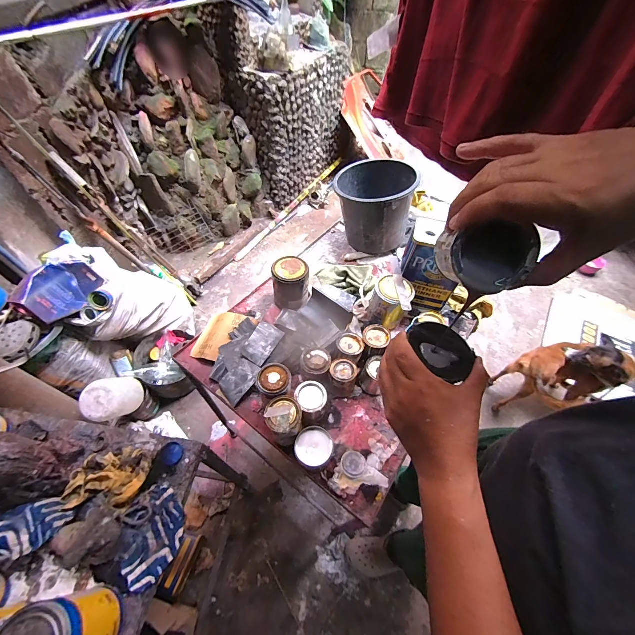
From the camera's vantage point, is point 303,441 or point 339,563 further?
point 339,563

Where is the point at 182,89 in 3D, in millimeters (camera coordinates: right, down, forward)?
(-794, -1337, 1694)

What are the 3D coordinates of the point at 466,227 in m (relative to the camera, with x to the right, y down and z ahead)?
(0.120, -0.073, 0.232)

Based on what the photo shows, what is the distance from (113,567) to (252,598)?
78.3 centimetres

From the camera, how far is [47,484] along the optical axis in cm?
54.5

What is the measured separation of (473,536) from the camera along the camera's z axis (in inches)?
9.98

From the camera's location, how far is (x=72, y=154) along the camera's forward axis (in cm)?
136.4

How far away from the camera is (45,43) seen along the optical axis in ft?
3.979

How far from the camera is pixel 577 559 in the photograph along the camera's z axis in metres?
0.231

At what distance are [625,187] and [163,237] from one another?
7.089ft

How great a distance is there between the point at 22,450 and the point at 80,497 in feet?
0.438

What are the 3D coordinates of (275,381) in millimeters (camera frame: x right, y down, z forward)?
(-89, 135, 606)

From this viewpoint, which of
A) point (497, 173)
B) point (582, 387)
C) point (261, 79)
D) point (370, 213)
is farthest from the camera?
point (261, 79)

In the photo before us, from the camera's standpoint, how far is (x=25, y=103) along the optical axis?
3.868ft

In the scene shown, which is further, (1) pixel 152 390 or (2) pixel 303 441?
(1) pixel 152 390

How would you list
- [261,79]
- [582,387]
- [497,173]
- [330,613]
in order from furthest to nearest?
[261,79], [582,387], [330,613], [497,173]

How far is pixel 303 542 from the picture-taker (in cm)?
111.6

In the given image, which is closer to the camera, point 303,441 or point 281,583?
point 303,441

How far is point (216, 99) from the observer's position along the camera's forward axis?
1785 mm

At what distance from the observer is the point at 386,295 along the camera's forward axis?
77.5cm

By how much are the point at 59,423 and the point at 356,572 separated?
42.84 inches

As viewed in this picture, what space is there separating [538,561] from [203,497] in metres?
1.248

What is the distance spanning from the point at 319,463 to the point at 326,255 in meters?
0.708
